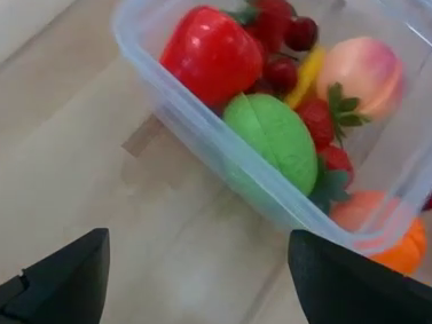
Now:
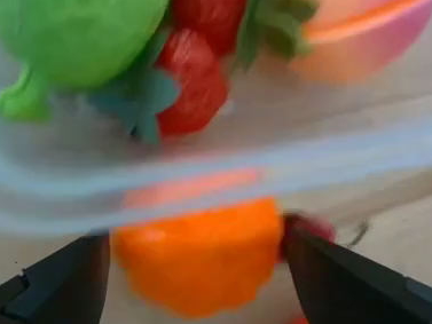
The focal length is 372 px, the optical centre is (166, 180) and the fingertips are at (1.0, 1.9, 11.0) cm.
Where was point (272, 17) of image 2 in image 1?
[340, 115]
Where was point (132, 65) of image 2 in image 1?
[318, 175]
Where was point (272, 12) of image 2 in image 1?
[339, 113]
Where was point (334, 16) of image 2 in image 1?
[368, 98]
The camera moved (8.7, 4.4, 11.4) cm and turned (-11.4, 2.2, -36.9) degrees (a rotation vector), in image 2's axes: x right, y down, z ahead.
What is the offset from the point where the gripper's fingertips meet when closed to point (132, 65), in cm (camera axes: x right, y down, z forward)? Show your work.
In image 1: (318, 175)
Lens distortion: small
Corrected for the turn = (318, 175) rotated by (11.4, -2.2, 36.9) degrees = (298, 193)
Disparity in x = 298 − 132 = 166 px
Pixels from centre = 298 − 166 = 132 px
Depth = (focal length × move right − pixels from centre × move ahead) ÷ disparity = (372 × 8.7 − 132 × 11.4) ÷ 166 = (3236.4 − 1504.8) ÷ 166 = 1731.6 ÷ 166 = 10.4 cm
Right of the camera = (x − centre x) × depth ÷ focal length = (132 − 166) × 10.4 ÷ 372 = -1.0 cm
Down from the camera = (y − centre y) × depth ÷ focal length = (65 − 180) × 10.4 ÷ 372 = -3.2 cm
From the fingertips = (right, down, depth) − fingertips = (-1.0, -3.2, 10.4) − (1.0, 1.9, 11.0) = (-2.0, -5.1, -0.6) cm
Between the fingers? no
